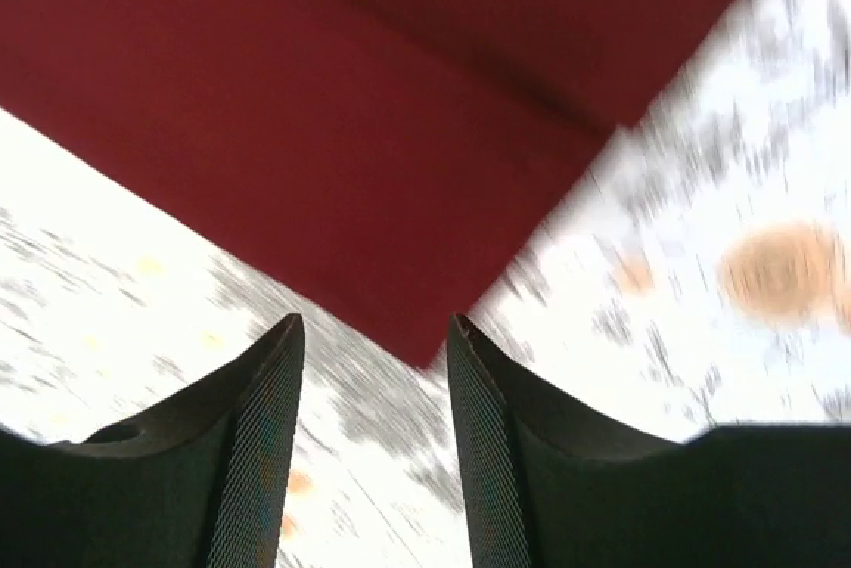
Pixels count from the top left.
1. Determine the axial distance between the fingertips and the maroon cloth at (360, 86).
The maroon cloth at (360, 86): 0.103 meters.
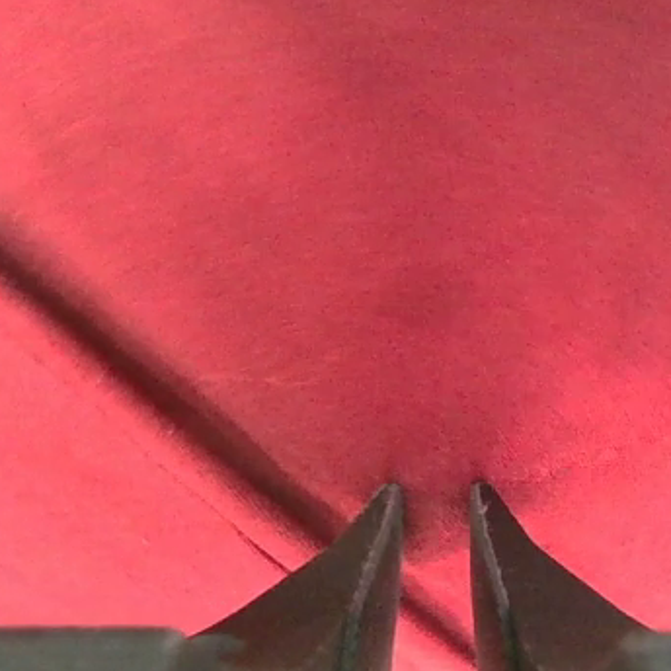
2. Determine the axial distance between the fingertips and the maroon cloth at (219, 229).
The maroon cloth at (219, 229): 0.014 meters.
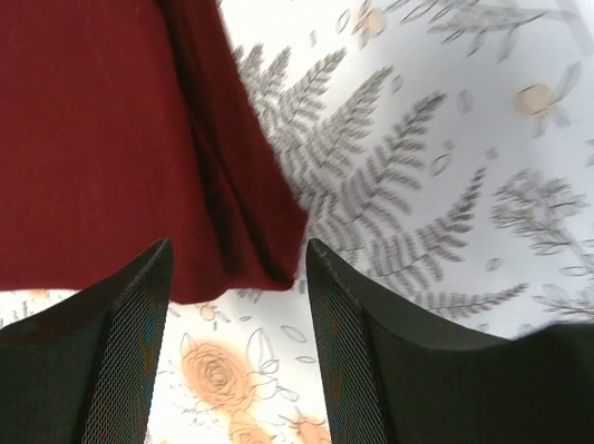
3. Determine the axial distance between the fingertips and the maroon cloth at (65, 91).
The maroon cloth at (65, 91): 0.085 meters.
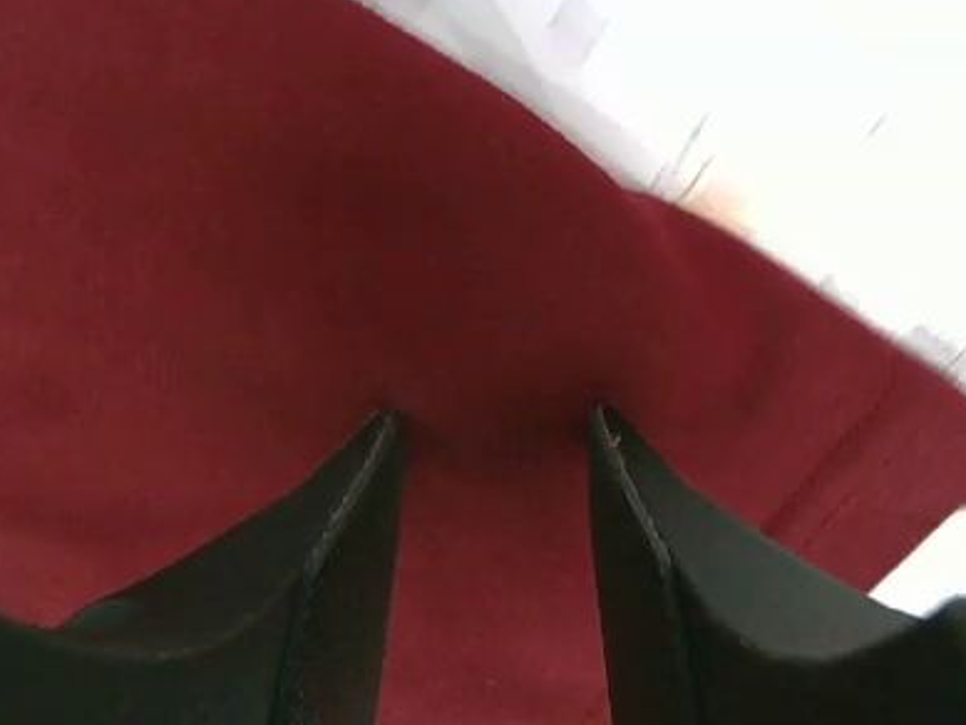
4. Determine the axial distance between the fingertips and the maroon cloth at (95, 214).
The maroon cloth at (95, 214): 0.020 meters.
